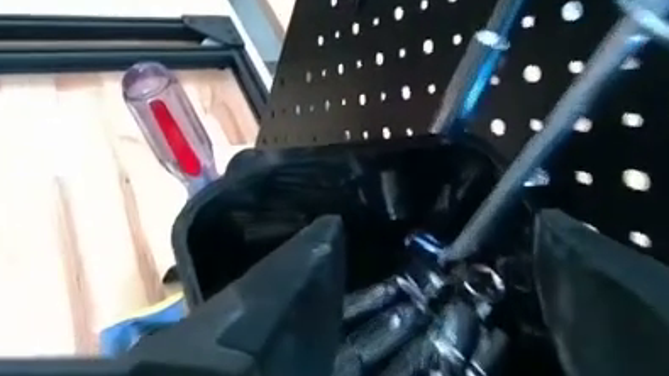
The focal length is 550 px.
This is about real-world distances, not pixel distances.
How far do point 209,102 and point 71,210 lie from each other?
19.0 centimetres

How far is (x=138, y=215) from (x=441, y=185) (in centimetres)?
36.1

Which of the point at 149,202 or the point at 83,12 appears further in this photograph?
the point at 83,12

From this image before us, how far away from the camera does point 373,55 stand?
263 mm

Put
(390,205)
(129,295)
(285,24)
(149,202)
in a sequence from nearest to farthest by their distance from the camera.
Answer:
(390,205), (129,295), (149,202), (285,24)

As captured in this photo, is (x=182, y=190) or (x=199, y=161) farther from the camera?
(x=182, y=190)

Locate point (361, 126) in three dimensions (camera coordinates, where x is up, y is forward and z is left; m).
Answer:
(0.032, 0.279, -0.014)

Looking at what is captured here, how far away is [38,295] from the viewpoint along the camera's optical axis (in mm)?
412

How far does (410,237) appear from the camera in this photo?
0.602ft

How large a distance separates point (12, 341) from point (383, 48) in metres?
0.317

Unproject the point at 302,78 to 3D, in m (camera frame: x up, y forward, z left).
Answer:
(0.065, 0.325, 0.018)

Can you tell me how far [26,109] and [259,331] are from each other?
0.542m

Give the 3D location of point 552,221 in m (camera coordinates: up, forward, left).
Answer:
(-0.006, 0.100, -0.041)

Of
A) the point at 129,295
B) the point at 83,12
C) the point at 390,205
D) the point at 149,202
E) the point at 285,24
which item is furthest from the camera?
the point at 285,24

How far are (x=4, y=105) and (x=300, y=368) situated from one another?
53.9 centimetres

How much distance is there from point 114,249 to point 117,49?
24.4 cm

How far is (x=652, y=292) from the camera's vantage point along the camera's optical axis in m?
0.071

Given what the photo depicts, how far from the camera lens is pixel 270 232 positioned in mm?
163

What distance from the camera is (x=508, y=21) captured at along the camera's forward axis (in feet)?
0.451

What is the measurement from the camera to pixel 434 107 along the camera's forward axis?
0.753 feet

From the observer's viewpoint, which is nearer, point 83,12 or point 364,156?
point 364,156

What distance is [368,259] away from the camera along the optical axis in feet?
0.594

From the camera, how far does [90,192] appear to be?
482 mm
